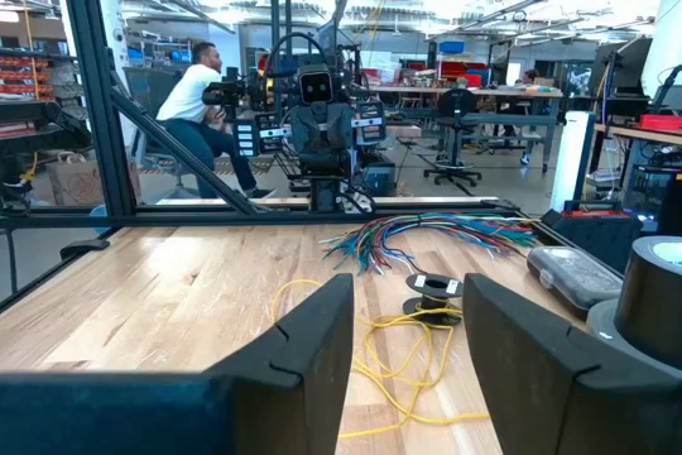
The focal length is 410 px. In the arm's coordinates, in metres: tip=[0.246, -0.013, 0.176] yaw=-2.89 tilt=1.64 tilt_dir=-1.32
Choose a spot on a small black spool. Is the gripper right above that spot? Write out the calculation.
Small black spool: at (431, 285)
Spot straight below the gripper: below the picture
Error right in the picture: about 0.058 m
Error up in the picture: about 0.315 m
Picture right, in the arm's axes = (cos(yaw), sin(yaw)) = (cos(-2.89), sin(-2.89)) = (-0.969, -0.249)
Picture up, in the arm's axes = (-sin(yaw), cos(yaw)) = (0.249, -0.969)
Move = error right * picture right + error up * picture up = 0.058 * (-0.969, -0.249) + 0.315 * (0.249, -0.969) = (0.022, -0.320) m
Goal = tip + move = (0.246, -0.013) + (0.022, -0.320) = (0.268, -0.333) m
Distance to move = sqrt(0.022^2 + (-0.320)^2) = 0.321 m
Lined up (within 0.02 m)? 0.321 >= 0.02, so no
